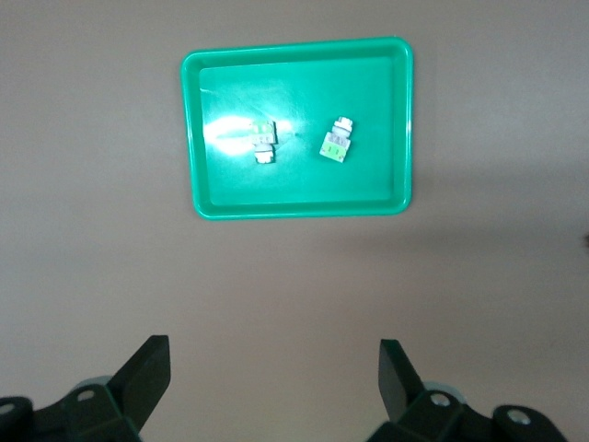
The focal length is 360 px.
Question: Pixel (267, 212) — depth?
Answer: 0.565 m

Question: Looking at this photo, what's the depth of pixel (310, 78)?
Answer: 0.537 m

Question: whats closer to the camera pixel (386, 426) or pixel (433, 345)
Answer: Pixel (386, 426)

